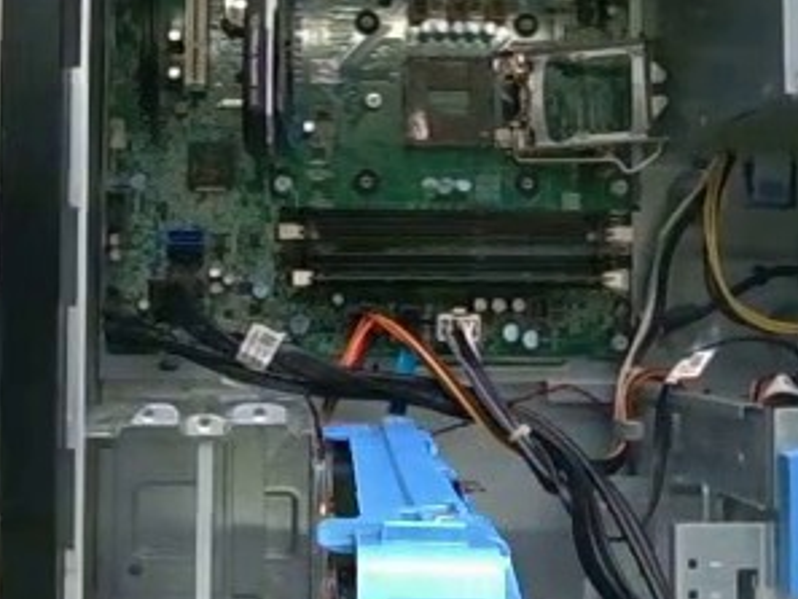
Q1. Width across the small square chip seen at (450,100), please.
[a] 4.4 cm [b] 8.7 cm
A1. a

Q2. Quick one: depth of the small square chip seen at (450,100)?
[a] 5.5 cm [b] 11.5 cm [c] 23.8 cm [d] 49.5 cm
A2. d

